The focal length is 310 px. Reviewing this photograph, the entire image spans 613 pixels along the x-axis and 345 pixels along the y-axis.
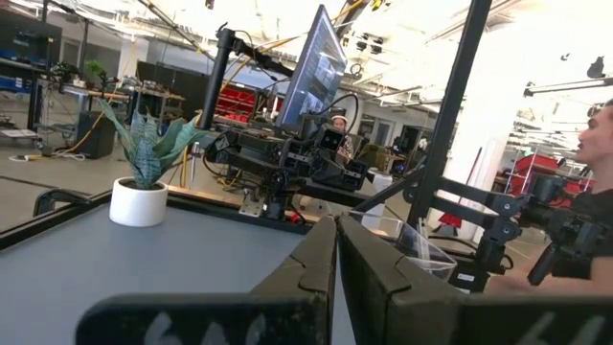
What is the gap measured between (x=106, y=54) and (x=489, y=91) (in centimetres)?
555.8

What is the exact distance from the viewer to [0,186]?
250.1 centimetres

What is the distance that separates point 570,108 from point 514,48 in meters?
1.40

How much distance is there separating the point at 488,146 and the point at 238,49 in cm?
365.7

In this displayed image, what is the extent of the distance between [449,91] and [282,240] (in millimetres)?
528

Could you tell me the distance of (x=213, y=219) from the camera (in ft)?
2.32

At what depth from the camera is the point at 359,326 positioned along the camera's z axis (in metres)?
0.08

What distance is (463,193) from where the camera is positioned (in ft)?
2.49

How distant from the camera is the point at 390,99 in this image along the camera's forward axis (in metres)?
4.91

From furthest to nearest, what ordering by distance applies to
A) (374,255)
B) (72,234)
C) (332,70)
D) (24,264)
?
(332,70), (72,234), (24,264), (374,255)

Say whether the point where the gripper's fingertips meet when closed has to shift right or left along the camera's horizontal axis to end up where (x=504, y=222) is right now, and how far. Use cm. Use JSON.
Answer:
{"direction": "right", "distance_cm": 47.6}

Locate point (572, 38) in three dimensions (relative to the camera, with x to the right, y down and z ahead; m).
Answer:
(3.216, -1.672, 3.756)

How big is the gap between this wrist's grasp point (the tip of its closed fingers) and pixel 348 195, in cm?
103.1

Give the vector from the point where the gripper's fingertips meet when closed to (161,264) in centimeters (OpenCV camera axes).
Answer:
(-23.8, 11.9, 36.6)

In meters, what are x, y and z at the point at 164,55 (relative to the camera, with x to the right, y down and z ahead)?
(-2.310, -1.920, 4.909)

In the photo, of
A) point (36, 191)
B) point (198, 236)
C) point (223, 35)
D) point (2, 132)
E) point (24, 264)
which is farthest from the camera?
point (2, 132)

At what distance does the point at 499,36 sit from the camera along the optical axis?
3822 mm

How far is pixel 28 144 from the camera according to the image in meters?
3.64

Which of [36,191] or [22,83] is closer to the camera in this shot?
[36,191]

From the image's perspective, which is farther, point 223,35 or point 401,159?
point 401,159

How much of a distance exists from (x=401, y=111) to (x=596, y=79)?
238.9 cm

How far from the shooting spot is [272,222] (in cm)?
75.1

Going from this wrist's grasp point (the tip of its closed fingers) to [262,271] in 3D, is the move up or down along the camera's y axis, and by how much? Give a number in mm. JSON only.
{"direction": "down", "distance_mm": 145}

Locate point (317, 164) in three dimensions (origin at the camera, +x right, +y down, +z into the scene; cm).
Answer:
(1.7, -2.3, 64.1)

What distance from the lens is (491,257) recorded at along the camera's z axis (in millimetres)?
816

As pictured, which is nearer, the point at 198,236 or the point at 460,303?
the point at 460,303

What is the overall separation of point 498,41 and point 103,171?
4984 mm
